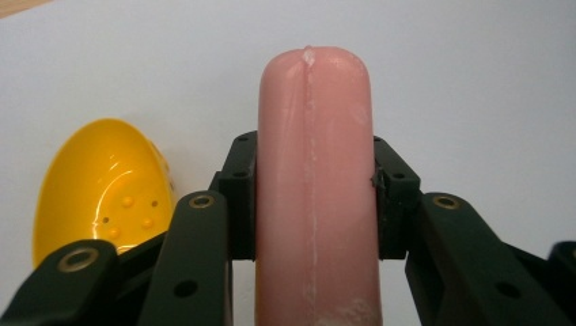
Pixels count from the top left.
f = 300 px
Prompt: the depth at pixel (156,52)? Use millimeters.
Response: Around 273 mm.

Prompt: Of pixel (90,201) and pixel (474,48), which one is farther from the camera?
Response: Pixel (474,48).

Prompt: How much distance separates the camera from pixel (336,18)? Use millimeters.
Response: Around 302 mm.

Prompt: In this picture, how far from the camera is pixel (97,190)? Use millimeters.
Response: Around 189 mm.

